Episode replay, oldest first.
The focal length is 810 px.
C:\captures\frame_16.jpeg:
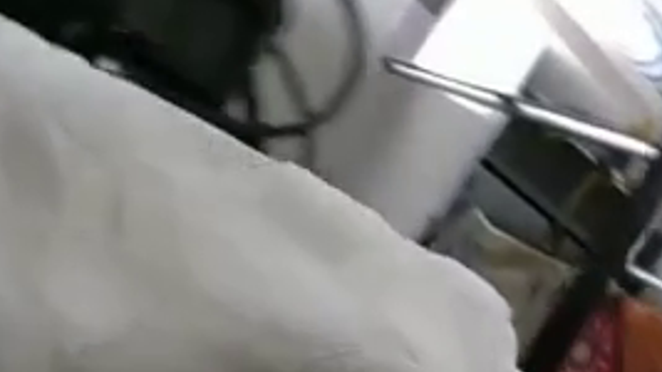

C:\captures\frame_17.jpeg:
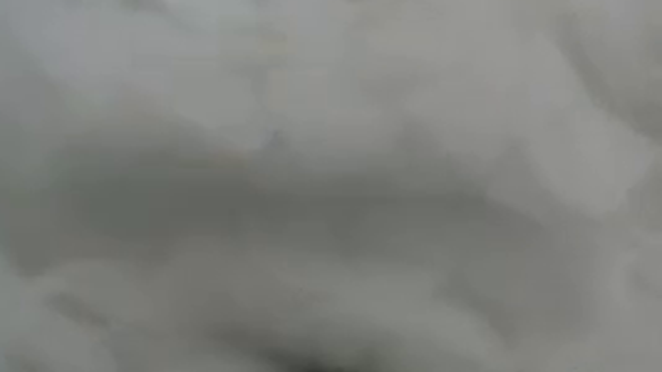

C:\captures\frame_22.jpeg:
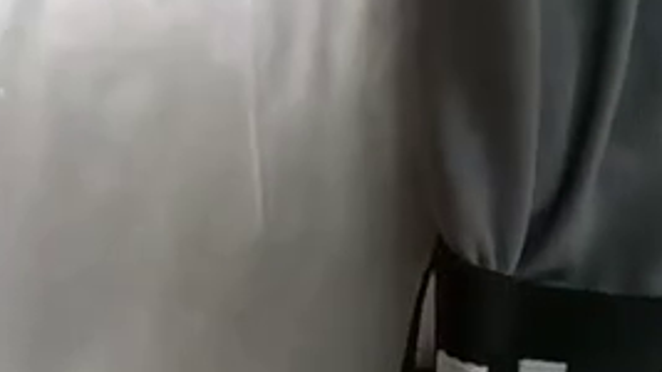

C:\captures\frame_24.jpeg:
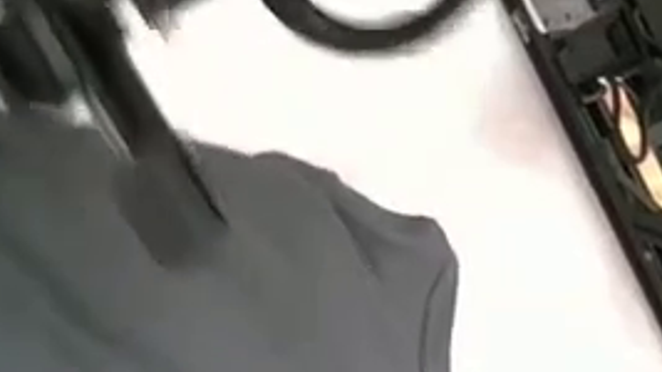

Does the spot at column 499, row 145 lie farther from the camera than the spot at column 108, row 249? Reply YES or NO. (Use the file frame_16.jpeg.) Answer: YES
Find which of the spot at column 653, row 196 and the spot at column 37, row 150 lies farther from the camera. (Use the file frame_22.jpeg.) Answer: the spot at column 653, row 196
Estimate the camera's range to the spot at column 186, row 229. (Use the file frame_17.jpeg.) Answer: 4.1 inches
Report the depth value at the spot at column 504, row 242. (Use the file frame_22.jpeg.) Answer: 4.6 inches
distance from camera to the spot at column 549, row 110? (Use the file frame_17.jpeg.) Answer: 4.5 inches
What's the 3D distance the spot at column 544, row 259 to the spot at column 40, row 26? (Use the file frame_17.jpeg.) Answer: 2.8 inches
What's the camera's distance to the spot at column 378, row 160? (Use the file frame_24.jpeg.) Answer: 18.7 inches
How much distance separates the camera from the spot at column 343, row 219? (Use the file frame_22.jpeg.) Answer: 4.5 inches
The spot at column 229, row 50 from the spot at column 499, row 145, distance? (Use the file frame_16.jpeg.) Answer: 139.6 inches
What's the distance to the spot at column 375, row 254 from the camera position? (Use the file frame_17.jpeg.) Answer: 4.3 inches
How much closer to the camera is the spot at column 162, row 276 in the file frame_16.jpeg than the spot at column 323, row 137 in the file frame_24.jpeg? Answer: 13.6 inches
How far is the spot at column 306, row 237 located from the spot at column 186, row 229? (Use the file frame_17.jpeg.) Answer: 0.6 inches
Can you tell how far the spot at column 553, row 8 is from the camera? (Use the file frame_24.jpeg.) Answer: 27.4 inches
